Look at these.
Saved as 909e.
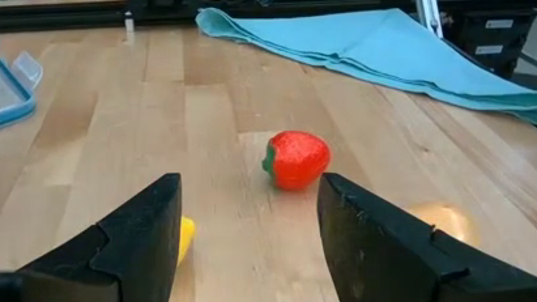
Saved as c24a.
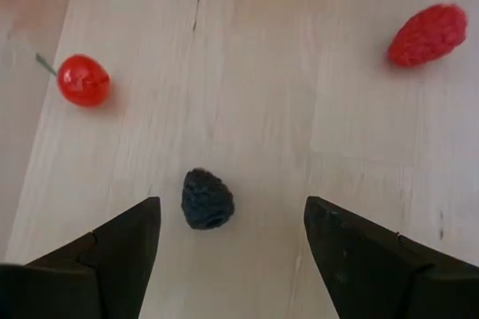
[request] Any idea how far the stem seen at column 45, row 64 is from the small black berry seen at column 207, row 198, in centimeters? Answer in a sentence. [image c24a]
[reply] The distance is about 11.6 cm.
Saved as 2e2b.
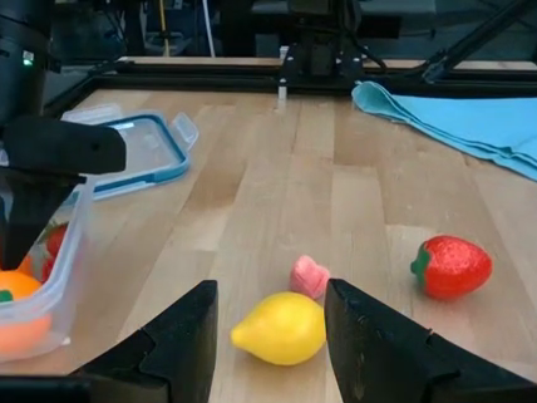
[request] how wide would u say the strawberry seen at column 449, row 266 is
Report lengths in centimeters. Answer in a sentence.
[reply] That'd be about 4.6 cm.
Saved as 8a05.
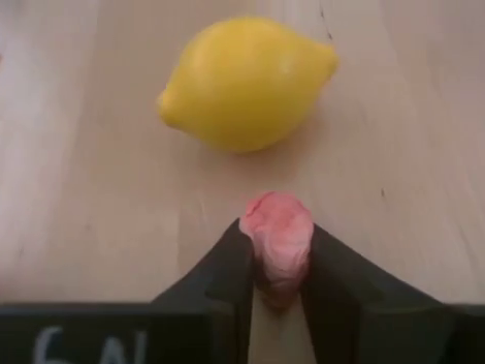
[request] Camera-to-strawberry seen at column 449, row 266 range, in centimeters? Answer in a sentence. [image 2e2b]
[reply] It's 26.8 cm away.
